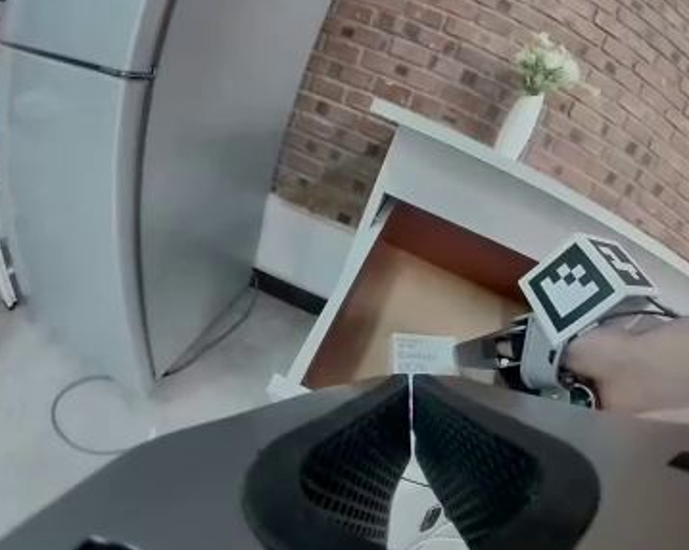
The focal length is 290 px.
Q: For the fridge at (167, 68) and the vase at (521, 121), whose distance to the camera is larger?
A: the vase
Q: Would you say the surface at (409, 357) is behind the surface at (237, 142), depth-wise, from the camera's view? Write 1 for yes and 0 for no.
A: 0
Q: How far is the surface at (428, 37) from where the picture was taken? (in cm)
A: 61.0 cm
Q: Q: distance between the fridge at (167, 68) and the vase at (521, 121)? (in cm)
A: 74.1 cm
